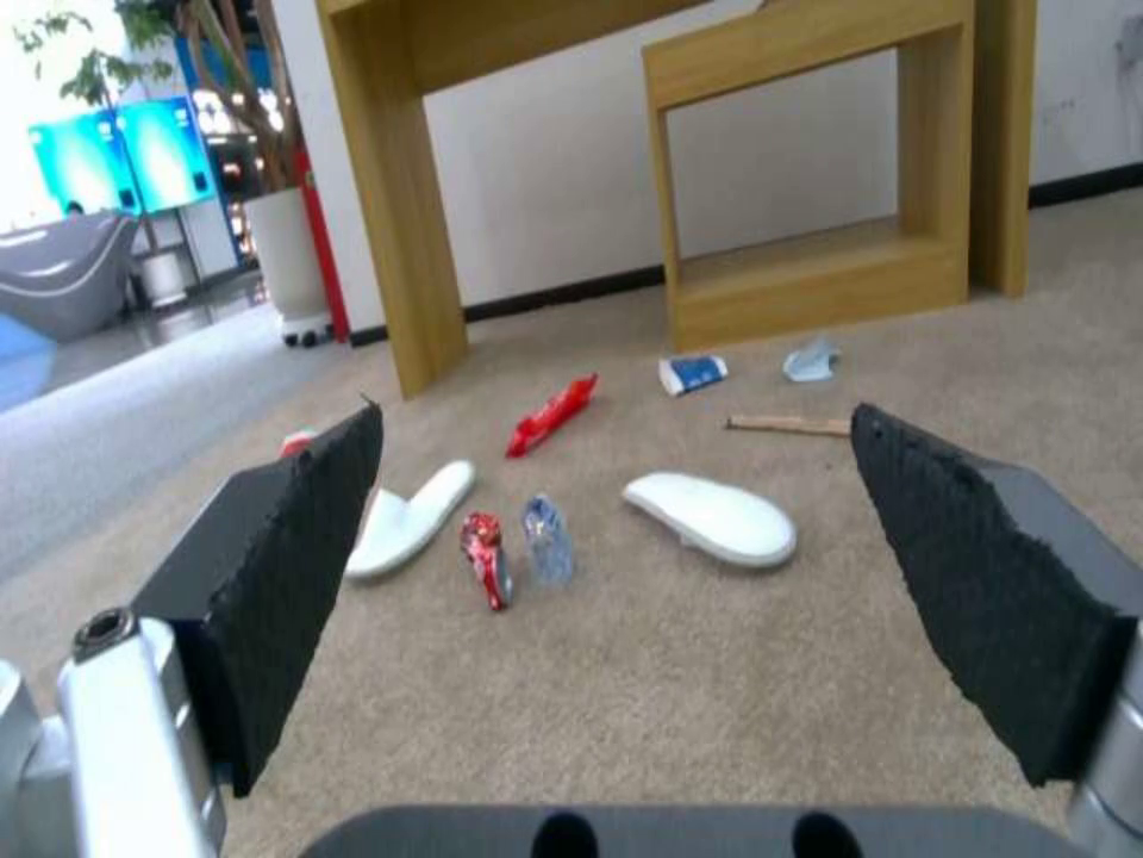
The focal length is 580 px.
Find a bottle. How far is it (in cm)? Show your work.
Pixel: (549, 557)
Opposite edges: (526, 544), (570, 536)
Size in pixels = √((570 − 526)² + (544 − 536)²) = 45 px
True size ≈ 5.8 cm
Distance from the camera = focal length × true size / size in pixels = 580 × 5.8 / 45 = 74.8 cm
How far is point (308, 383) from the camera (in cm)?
189.5
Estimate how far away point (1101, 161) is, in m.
1.563
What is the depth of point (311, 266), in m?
2.385
